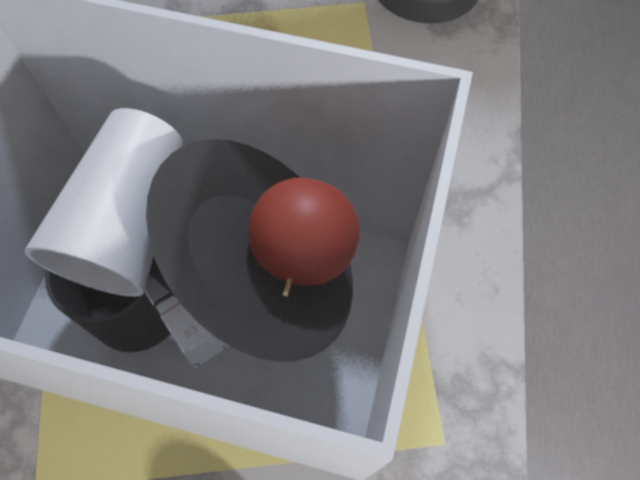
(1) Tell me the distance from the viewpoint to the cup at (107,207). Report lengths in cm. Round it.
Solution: Around 32 cm.
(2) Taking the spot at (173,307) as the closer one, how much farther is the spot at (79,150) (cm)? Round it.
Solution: Around 15 cm.
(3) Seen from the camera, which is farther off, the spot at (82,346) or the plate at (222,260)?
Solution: The spot at (82,346).
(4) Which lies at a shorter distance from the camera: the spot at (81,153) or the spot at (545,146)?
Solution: The spot at (81,153).
